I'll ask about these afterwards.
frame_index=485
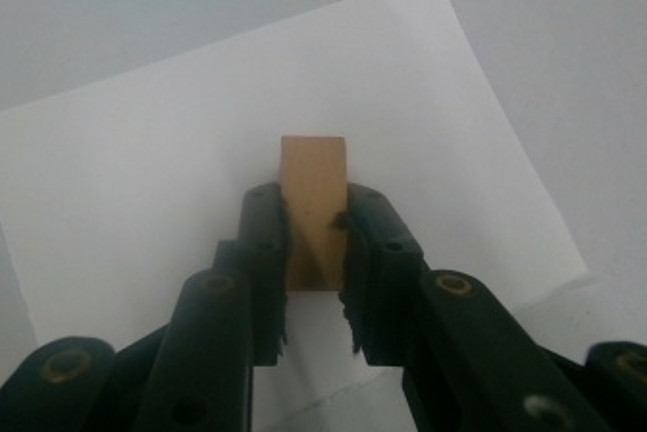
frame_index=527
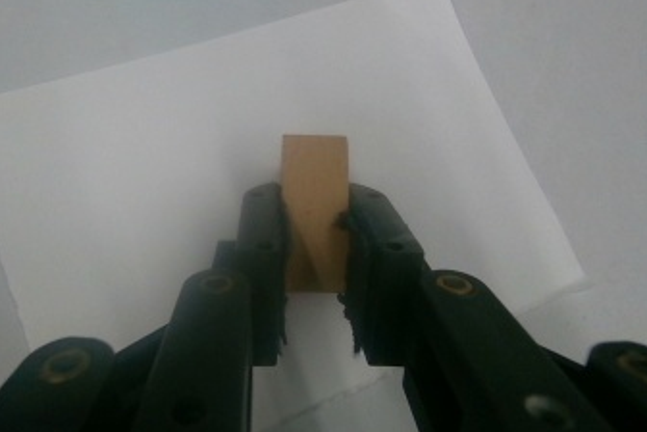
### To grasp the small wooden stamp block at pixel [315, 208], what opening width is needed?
0.012 meters.

